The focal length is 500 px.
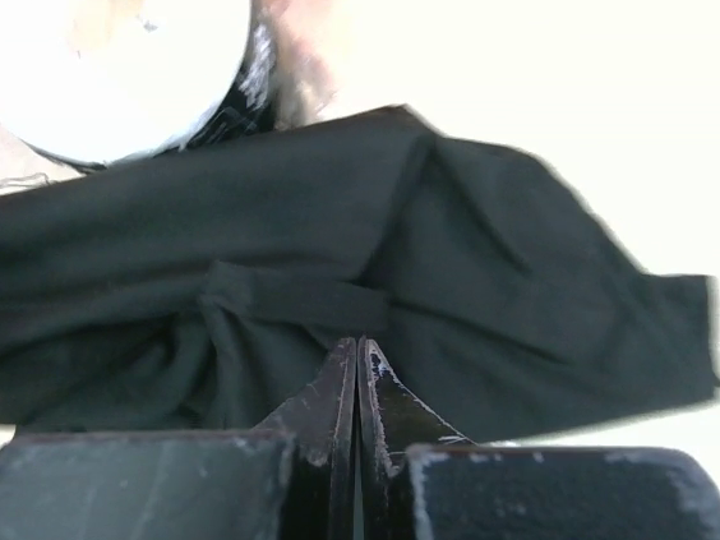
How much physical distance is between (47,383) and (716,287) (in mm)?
273

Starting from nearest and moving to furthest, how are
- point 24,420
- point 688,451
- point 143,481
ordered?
point 143,481
point 24,420
point 688,451

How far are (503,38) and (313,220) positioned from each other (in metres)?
0.149

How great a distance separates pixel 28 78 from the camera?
0.173 metres

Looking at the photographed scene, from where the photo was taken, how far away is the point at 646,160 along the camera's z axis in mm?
242

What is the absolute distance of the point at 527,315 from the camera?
8.87 inches

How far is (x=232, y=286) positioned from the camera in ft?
0.519

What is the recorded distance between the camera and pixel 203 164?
0.567 ft

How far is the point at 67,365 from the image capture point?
0.497 ft

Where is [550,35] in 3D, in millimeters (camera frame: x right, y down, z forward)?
(96, -119, 256)

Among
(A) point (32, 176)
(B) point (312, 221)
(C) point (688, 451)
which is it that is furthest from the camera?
(A) point (32, 176)

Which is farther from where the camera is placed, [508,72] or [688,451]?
[508,72]

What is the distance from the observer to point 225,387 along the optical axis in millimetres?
160

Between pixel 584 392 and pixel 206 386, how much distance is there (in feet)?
0.546

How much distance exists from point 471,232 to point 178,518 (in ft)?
0.702

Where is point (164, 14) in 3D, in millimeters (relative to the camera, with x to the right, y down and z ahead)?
(-64, -83, 165)

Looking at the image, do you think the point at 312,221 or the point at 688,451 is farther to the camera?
the point at 688,451

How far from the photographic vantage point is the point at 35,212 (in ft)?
0.494

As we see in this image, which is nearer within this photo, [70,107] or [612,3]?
[70,107]

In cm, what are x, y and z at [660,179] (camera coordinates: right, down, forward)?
(14.4, -4.3, 24.0)

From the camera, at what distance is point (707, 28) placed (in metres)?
0.246

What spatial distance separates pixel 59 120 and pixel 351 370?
0.446 ft

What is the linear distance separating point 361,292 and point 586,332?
110 mm
